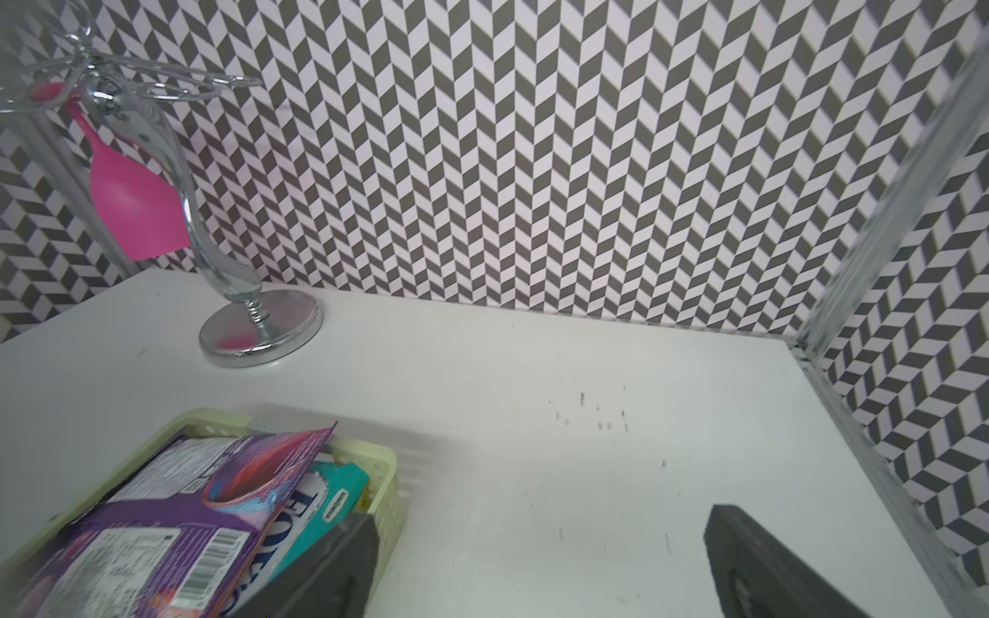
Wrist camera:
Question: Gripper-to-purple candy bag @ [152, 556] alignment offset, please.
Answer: 0.245 meters left / 0.144 meters down

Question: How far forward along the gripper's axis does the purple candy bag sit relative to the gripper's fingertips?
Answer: 0.076 meters

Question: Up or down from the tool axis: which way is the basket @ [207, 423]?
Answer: down

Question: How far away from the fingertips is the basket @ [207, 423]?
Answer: 0.375 meters

